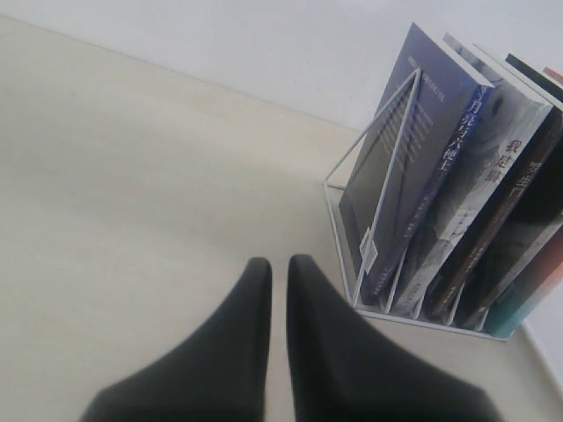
- I'm trying to figure out if the spot at pixel (x=552, y=274) or the spot at pixel (x=453, y=16) is closer to the camera. Which?
= spot at pixel (x=552, y=274)
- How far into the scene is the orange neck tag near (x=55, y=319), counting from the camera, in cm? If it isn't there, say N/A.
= N/A
- How far into the scene is the spot at pixel (x=334, y=247), counting from the camera, in cm?
= 44.6
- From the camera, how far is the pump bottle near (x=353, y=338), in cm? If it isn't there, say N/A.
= N/A
- At which pixel can you see a rack, and how far away, in cm? If it isn't there, say N/A.
= (x=383, y=193), 38.9 cm
